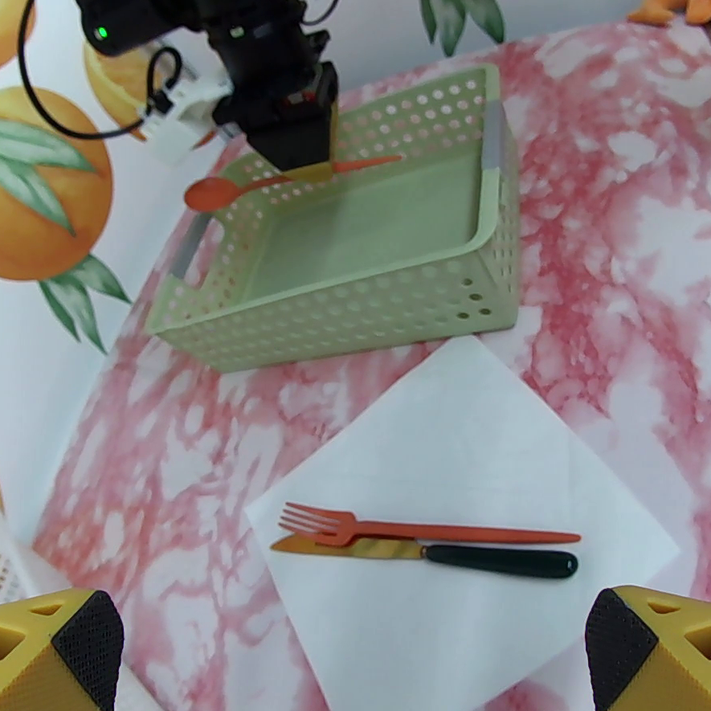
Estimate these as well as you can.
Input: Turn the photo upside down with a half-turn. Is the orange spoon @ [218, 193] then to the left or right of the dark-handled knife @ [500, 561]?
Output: right
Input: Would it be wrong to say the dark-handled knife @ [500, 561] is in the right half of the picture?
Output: no
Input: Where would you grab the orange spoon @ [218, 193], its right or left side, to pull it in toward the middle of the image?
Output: right
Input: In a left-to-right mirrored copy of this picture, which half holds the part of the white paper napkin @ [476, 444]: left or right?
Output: left
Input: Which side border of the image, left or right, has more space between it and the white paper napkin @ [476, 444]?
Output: left
